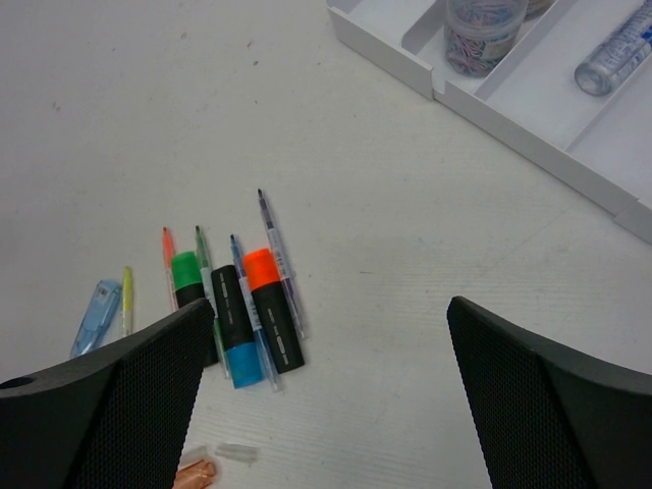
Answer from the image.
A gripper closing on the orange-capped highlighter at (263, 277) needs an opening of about 0.026m.
